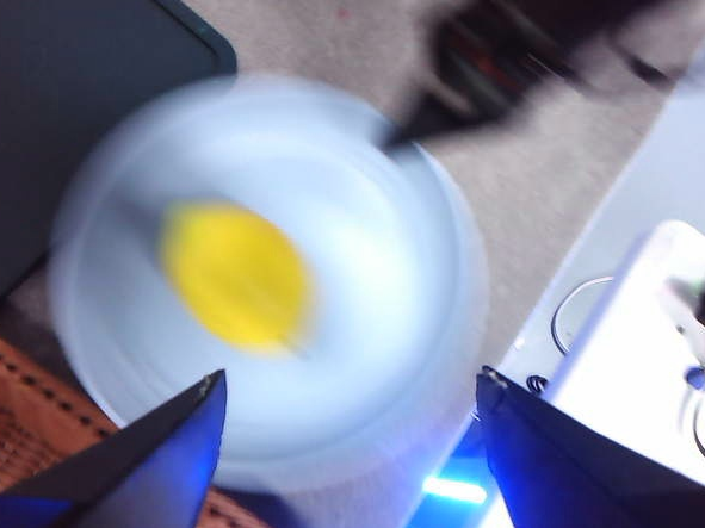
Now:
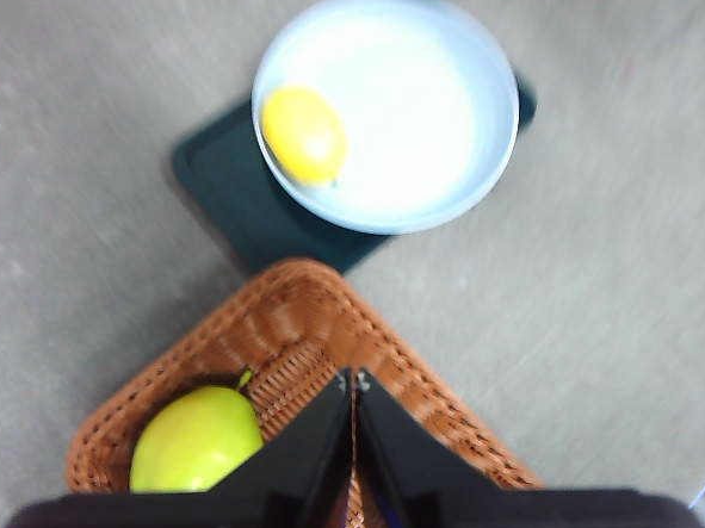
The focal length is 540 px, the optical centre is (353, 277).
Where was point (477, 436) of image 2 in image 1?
hidden
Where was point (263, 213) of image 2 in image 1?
out of view
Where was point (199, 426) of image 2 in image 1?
out of view
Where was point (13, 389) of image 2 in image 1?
out of view
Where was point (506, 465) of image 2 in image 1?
hidden
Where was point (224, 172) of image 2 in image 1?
out of view
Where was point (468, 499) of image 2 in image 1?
on the gripper
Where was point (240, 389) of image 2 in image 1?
out of view
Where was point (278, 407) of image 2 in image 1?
out of view
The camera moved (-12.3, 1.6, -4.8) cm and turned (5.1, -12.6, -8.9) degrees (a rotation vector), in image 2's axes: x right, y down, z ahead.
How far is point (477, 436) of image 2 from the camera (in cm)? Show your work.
In image 1: hidden, so can't triangulate
Depth by eye ~ 32.1 cm
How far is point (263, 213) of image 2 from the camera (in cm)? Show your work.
In image 1: out of view, so can't triangulate
Depth by eye ~ 42.2 cm
